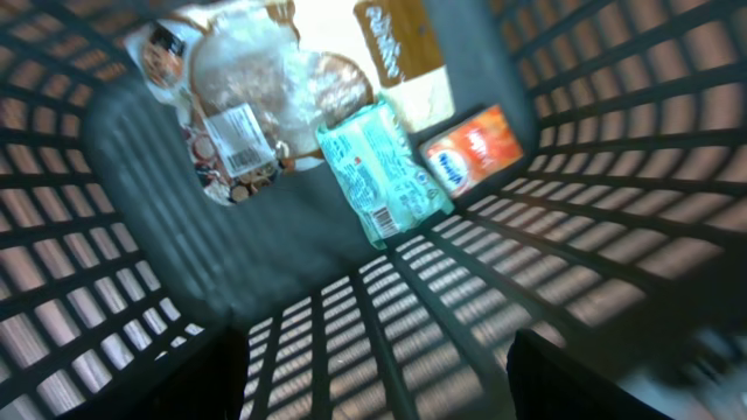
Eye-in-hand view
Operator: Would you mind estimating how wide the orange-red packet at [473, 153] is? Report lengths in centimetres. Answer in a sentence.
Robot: The breadth of the orange-red packet at [473, 153] is about 5.3 centimetres.
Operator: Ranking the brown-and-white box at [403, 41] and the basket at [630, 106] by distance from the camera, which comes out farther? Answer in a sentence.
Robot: Out of the brown-and-white box at [403, 41] and the basket at [630, 106], the one further from the camera is the brown-and-white box.
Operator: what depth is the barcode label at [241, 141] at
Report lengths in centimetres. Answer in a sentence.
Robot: Measured from the camera, the barcode label at [241, 141] is 30.0 centimetres away.
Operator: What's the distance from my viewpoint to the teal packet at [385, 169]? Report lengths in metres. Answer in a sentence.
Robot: In camera coordinates, the teal packet at [385, 169] has a depth of 0.325 metres.
